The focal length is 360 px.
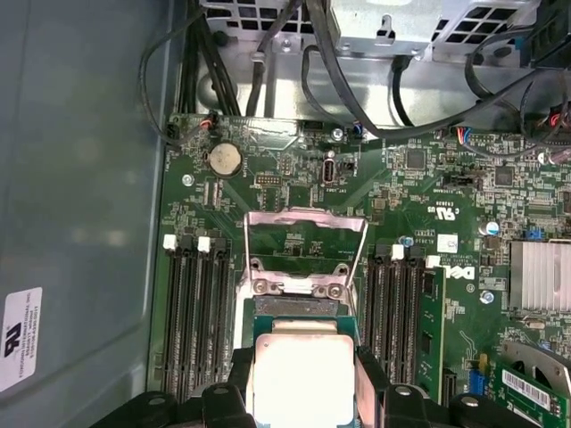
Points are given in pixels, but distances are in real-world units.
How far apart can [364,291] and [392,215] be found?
0.05 m

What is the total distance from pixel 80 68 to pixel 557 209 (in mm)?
277

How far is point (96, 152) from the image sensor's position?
0.505 ft

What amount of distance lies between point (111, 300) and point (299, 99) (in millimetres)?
172

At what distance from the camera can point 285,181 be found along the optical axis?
228 mm

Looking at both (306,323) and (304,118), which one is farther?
(304,118)

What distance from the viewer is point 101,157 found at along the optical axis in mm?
158

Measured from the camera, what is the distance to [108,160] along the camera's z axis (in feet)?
0.54

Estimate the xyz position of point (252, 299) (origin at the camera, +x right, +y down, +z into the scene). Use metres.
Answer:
(-0.020, 0.051, 0.220)

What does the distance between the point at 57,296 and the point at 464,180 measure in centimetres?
22.2

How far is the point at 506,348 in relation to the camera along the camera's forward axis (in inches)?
7.76

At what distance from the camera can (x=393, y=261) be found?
0.22 m

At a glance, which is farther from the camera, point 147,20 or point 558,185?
point 558,185

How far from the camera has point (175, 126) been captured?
22.2cm

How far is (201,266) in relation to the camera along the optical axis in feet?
0.72

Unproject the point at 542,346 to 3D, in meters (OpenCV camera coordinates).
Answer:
(0.164, 0.081, 0.221)

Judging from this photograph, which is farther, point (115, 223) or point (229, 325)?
point (229, 325)
